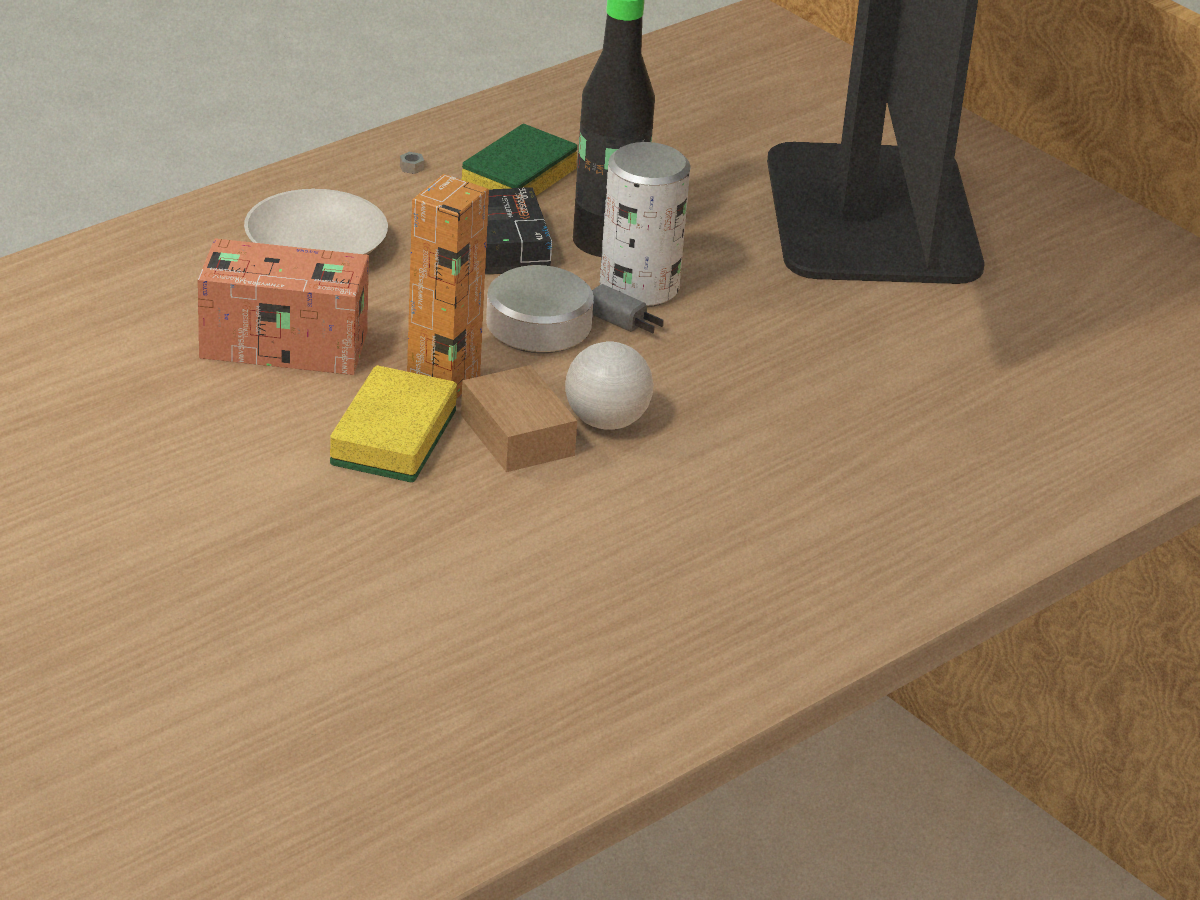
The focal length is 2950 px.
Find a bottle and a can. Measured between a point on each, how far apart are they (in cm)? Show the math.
Bottle: pixel (611, 117), depth: about 240.0 cm
Can: pixel (539, 309), depth: about 233.9 cm
Difference across the image: about 16.9 cm
Depth difference = 240.0 - 233.9 = 6.1 cm
Distance = sqrt(difference across the image^2 + depth difference^2) = sqrt(16.9^2 + 6.1^2) = 18.0 cm
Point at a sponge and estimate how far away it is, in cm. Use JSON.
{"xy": [522, 161], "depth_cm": 254.9}
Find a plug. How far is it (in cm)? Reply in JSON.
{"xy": [622, 310], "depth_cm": 237.5}
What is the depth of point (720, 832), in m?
2.936
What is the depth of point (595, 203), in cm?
245.0
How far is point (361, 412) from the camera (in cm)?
222.0
